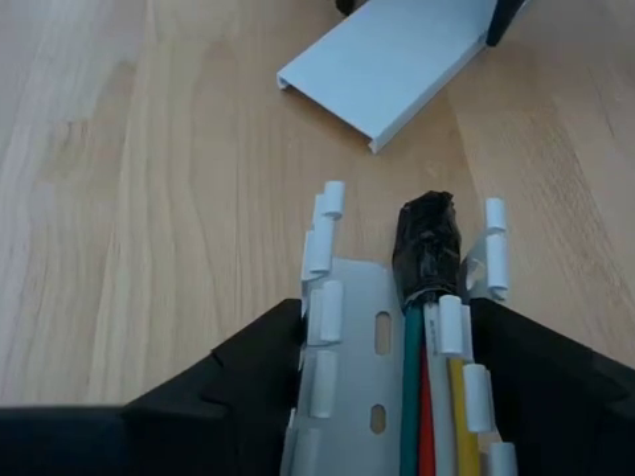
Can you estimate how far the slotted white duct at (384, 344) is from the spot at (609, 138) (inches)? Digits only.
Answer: 4.6
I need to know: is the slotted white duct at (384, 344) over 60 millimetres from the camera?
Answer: Yes.
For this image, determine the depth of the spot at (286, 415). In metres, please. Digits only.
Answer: 0.089
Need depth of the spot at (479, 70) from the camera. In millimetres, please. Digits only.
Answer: 171
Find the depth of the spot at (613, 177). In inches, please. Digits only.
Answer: 5.7
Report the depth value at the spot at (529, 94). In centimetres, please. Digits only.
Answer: 16.4
